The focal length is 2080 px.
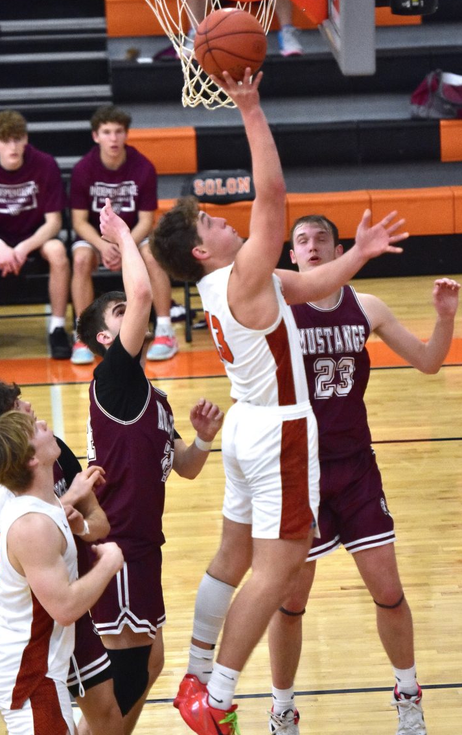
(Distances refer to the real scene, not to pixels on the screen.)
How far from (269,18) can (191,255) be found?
414cm

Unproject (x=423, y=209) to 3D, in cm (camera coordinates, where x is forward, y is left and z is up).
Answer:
(1880, -174, 143)

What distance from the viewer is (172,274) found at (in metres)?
6.23

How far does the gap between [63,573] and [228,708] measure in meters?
1.04

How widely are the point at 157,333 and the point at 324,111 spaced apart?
247 inches

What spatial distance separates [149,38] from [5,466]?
1738 cm

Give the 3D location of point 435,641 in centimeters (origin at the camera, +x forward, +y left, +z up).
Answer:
(825, -81, -109)

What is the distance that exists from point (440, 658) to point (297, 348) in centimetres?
246

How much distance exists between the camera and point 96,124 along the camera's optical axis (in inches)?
620

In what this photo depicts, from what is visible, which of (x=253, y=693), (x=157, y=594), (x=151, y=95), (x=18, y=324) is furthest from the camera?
(x=151, y=95)

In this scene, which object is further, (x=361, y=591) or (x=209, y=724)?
(x=361, y=591)

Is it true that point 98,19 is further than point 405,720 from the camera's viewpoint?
Yes

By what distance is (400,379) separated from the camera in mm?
14289

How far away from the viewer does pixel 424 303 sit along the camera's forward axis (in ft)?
56.1

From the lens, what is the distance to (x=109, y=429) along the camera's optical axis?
6.30 metres

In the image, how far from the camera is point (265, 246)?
5.52 m

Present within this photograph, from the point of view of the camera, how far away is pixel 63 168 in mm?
19470

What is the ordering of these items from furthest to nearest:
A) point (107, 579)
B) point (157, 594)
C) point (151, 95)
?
point (151, 95), point (157, 594), point (107, 579)

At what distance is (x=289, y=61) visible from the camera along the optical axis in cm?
2108

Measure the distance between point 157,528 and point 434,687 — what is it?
175 cm

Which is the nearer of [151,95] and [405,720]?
[405,720]

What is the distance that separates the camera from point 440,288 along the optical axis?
705 cm

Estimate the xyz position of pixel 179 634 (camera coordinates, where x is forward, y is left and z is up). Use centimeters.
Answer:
(858, 21, -110)
